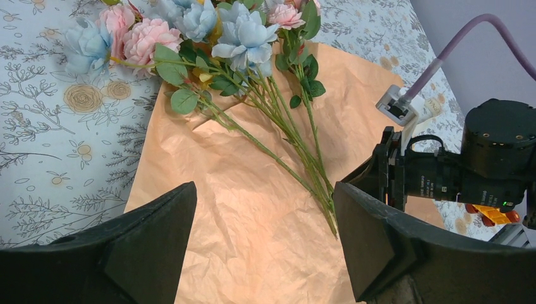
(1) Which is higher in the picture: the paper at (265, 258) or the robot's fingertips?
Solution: the robot's fingertips
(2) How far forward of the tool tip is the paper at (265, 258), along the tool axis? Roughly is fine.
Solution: 5 cm
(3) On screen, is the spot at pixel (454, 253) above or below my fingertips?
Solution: below
